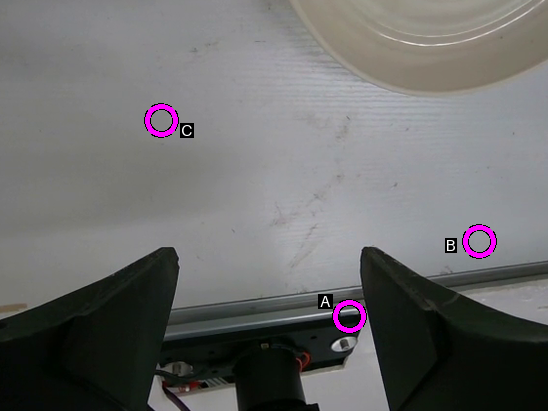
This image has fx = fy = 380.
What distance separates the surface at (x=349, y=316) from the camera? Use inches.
about 14.6 inches
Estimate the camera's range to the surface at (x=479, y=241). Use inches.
about 13.0 inches
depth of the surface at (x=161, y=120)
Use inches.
about 8.0 inches
